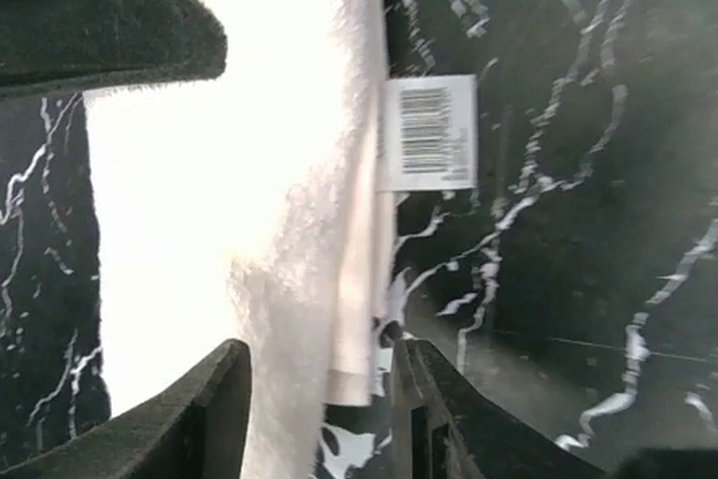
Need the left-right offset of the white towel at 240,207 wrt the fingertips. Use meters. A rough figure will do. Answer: Left: 0.02 meters
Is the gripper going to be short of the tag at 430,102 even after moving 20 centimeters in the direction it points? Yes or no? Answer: No
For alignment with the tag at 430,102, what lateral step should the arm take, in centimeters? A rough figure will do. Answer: Right: 3 centimeters
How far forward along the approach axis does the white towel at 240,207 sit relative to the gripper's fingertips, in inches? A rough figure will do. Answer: 2 inches
